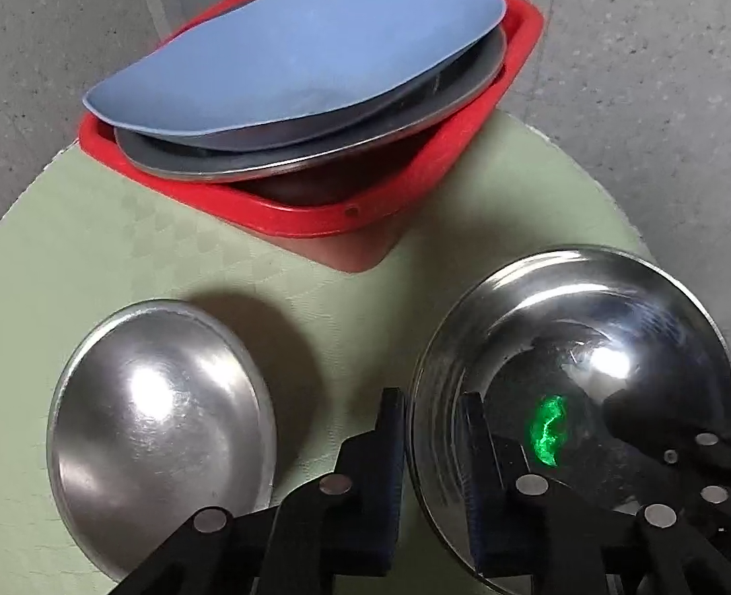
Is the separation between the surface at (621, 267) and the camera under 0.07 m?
no
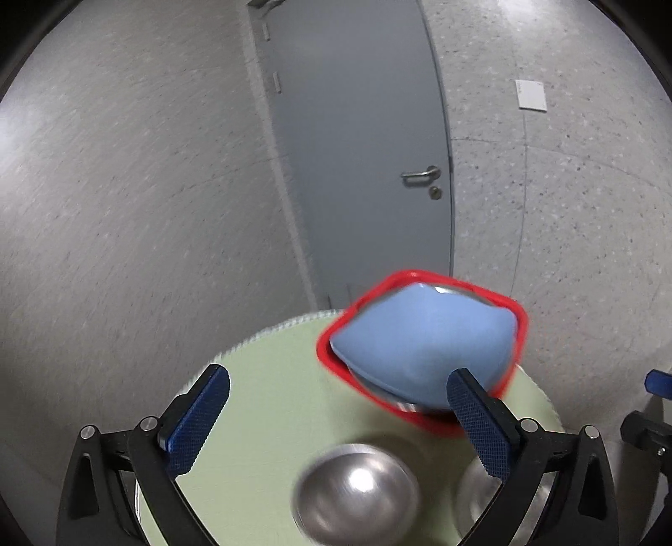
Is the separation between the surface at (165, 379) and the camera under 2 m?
yes
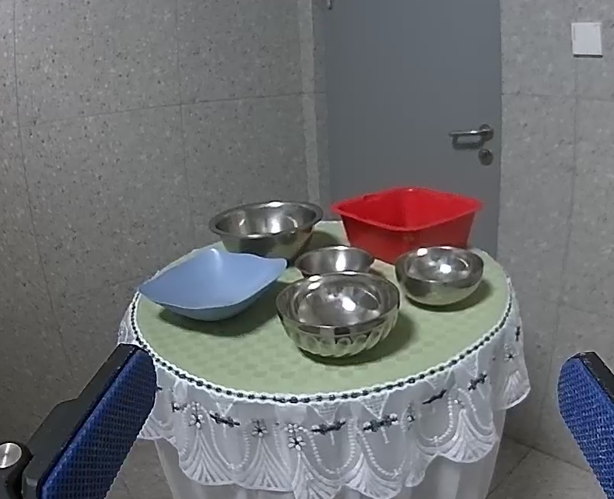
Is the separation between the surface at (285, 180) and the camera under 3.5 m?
yes
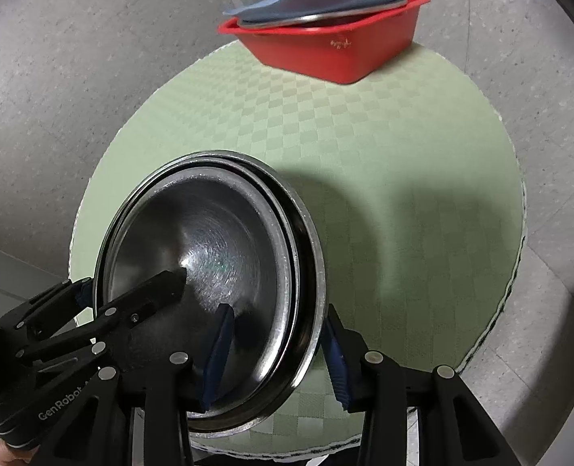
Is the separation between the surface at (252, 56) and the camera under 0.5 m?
yes
